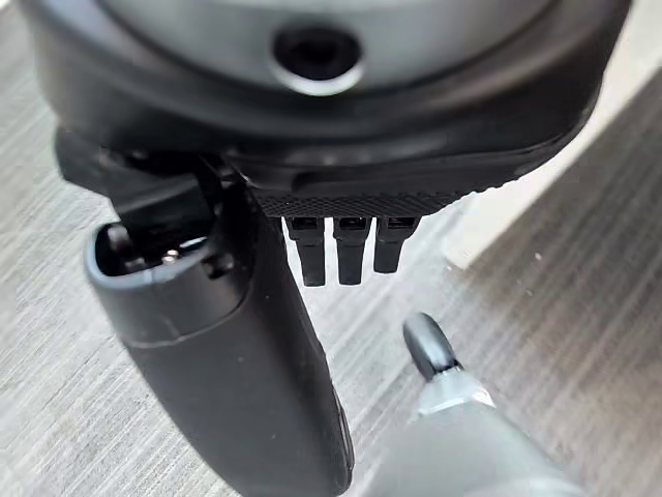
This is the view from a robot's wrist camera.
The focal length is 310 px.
Compute the norm of the vector from the spot at pixel (21, 229) to the spot at pixel (120, 445).
1) 60 cm 2) 112 cm
1) 60 cm
please estimate depth for the spot at pixel (21, 229)
1) 78 cm 2) 354 cm 3) 166 cm 4) 755 cm
1) 78 cm
From the camera, how far is the spot at pixel (640, 214)?
1) 15 cm 2) 57 cm 3) 29 cm
2) 57 cm
Next: depth of the spot at pixel (383, 369) minus depth of the spot at pixel (388, 192).
1) 50 cm 2) 23 cm
1) 50 cm
Depth of the spot at pixel (335, 475) from the viewer?
1) 29 cm 2) 9 cm 3) 16 cm
2) 9 cm
Can you tell if the spot at pixel (546, 216) is more than 100 cm away from the camera?
1) No 2) Yes
1) No
Is the spot at pixel (120, 445) at less than 44 cm from the camera?
1) No 2) Yes
1) No
